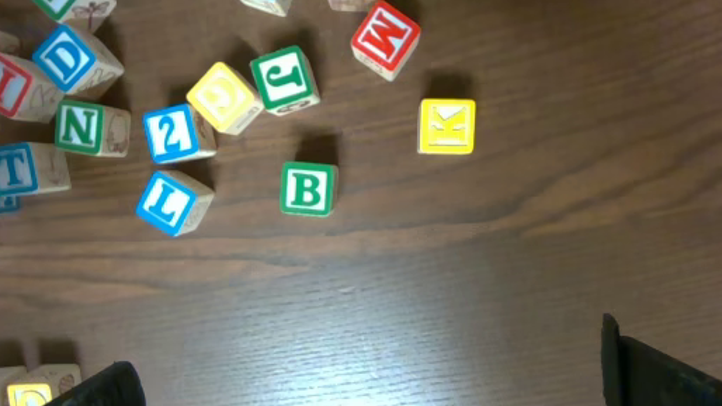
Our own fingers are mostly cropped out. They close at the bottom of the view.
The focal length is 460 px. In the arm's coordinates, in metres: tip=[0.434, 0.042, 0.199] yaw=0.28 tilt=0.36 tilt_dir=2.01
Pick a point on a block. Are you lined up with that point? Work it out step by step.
Block: at (386, 37)
Spot straight below the gripper: (379, 253)
Offset right in the picture ~ 0.004 m
Offset up in the picture ~ 0.127 m
Picture right, in the arm's axes = (cos(yaw), sin(yaw)) = (cos(0.28), sin(0.28)) = (0.961, 0.276)
Picture up, in the arm's axes = (-sin(yaw), cos(yaw)) = (-0.276, 0.961)
Move = offset right * picture right + offset up * picture up = 0.004 * (0.961, 0.276) + 0.127 * (-0.276, 0.961) = (-0.031, 0.123) m
Target = tip + move = (0.434, 0.042) + (-0.031, 0.123) = (0.403, 0.165) m
Length of the move = sqrt((-0.031)**2 + 0.123**2) = 0.127 m
Lined up (within 0.02 m)? 0.127 >= 0.02, so no
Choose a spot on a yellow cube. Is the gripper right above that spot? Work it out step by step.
Yellow cube: at (445, 114)
Spot straight below the gripper: (379, 253)
Offset right in the picture ~ 0.038 m
Offset up in the picture ~ 0.085 m
Picture right, in the arm's axes = (cos(yaw), sin(yaw)) = (cos(0.28), sin(0.28)) = (0.961, 0.276)
Picture up, in the arm's axes = (-sin(yaw), cos(yaw)) = (-0.276, 0.961)
Move = offset right * picture right + offset up * picture up = 0.038 * (0.961, 0.276) + 0.085 * (-0.276, 0.961) = (0.013, 0.092) m
Target = tip + move = (0.434, 0.042) + (0.013, 0.092) = (0.447, 0.134) m
Length of the move = sqrt(0.013**2 + 0.092**2) = 0.093 m
Lined up (within 0.02 m)? 0.093 >= 0.02, so no
